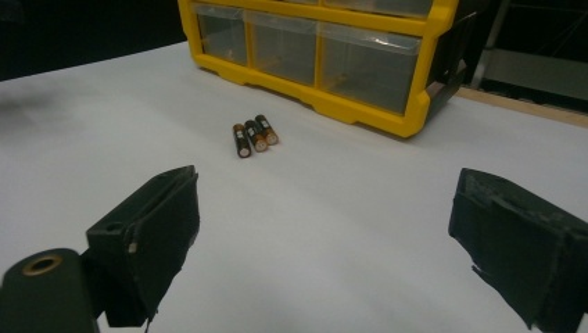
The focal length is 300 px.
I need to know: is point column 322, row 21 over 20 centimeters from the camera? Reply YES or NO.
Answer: YES
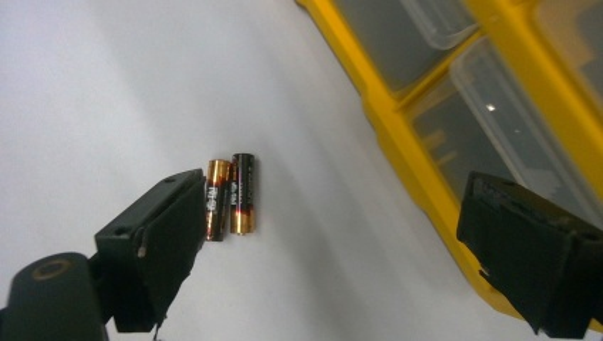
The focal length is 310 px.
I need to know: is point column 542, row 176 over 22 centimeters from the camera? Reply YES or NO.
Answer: NO
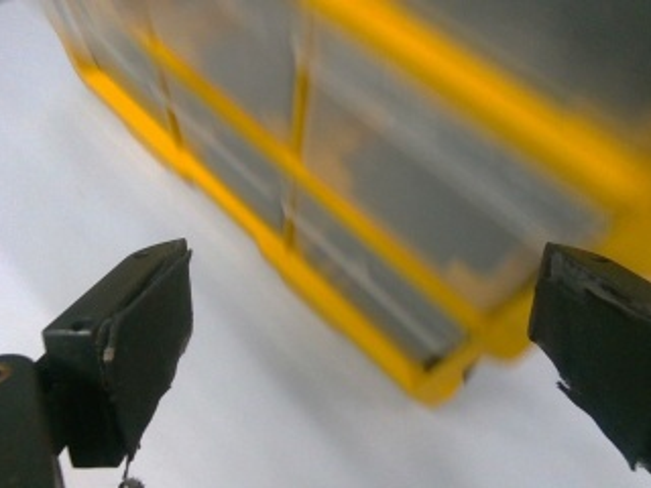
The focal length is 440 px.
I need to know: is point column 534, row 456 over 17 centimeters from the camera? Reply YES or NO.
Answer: YES
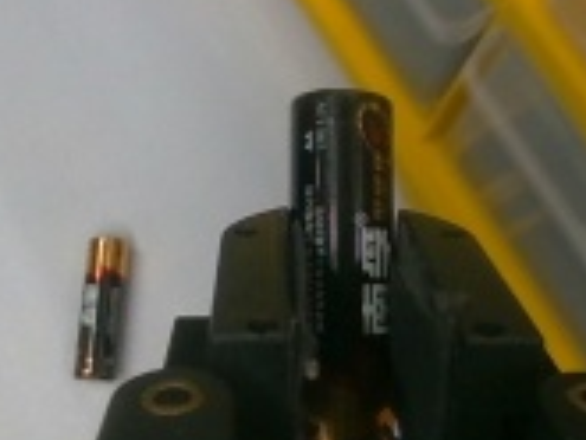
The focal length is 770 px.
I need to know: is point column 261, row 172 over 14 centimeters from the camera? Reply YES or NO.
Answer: YES
